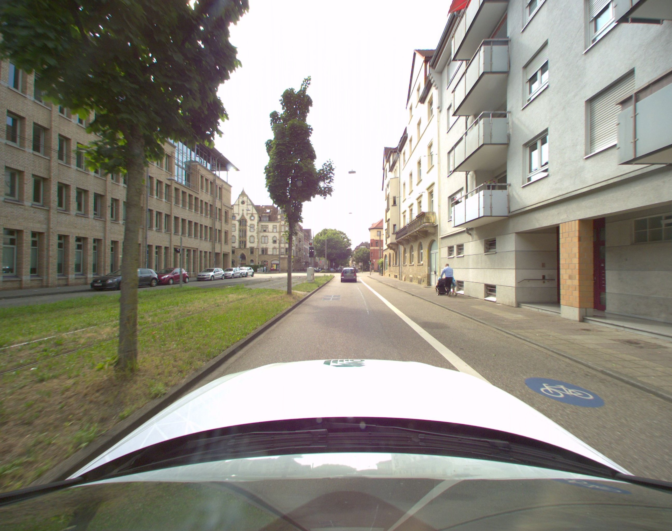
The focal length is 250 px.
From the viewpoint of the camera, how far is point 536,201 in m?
8.52

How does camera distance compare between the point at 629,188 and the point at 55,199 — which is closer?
the point at 629,188

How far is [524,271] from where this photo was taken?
959cm

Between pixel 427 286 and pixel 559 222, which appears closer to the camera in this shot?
pixel 559 222

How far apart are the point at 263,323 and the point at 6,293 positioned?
17.7m

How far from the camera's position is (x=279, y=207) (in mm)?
12864

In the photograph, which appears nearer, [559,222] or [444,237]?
[559,222]

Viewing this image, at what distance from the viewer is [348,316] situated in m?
7.85

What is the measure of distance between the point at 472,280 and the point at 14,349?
50.0 ft

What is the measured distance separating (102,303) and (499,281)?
54.3 feet

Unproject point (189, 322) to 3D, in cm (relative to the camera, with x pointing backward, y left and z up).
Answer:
(-677, 407, -155)

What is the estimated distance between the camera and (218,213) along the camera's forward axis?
128 ft

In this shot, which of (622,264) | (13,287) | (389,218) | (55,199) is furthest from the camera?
(389,218)

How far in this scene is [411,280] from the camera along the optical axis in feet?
82.1

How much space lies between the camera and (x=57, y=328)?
595 cm

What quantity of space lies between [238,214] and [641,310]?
83.1 metres

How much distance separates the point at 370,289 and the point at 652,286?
43.3 feet

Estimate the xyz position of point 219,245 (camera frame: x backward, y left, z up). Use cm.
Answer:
(-3867, 1863, 278)

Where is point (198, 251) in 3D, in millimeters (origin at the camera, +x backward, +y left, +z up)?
(-33073, 18703, 1673)

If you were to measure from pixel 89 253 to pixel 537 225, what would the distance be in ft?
91.5

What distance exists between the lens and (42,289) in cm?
1587

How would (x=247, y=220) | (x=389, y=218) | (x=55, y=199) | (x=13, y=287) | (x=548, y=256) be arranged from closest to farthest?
(x=548, y=256), (x=13, y=287), (x=55, y=199), (x=389, y=218), (x=247, y=220)

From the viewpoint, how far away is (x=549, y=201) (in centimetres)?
784
